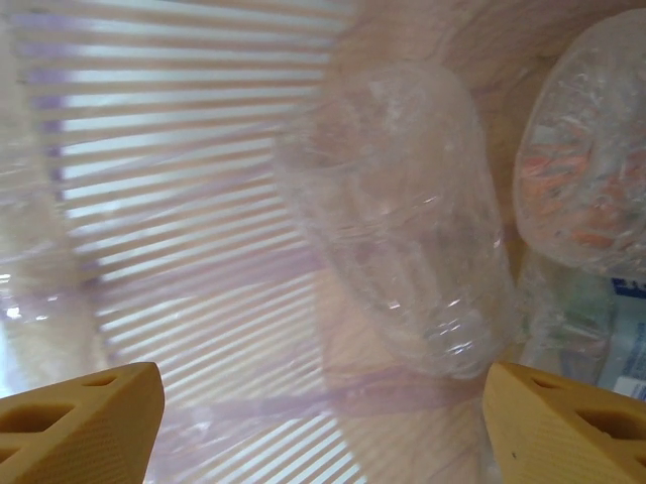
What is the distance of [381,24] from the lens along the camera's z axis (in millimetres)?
137

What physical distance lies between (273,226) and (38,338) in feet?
0.276

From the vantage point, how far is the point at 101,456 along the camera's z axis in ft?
0.235

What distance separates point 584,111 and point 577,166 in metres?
0.014

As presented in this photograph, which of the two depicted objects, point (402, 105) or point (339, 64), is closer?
point (339, 64)

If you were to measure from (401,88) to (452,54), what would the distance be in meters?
0.029

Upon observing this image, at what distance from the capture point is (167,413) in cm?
14.7

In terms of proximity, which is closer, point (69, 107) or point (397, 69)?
point (69, 107)

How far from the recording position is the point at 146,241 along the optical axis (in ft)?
0.416

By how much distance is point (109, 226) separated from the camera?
118mm

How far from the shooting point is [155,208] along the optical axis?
12.5 centimetres

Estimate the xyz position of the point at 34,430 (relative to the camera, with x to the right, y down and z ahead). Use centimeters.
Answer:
(-5.4, 3.6, 7.4)

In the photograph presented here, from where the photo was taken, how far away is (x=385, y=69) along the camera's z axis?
0.158 metres

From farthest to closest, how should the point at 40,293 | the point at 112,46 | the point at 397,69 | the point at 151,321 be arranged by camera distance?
1. the point at 397,69
2. the point at 151,321
3. the point at 40,293
4. the point at 112,46

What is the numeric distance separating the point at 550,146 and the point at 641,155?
0.021m

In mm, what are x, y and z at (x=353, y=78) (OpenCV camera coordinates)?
(13, -62, 153)

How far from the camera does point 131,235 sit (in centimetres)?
12.3

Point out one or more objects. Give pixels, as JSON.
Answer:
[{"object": "clear bottle", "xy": [404, 222]}]
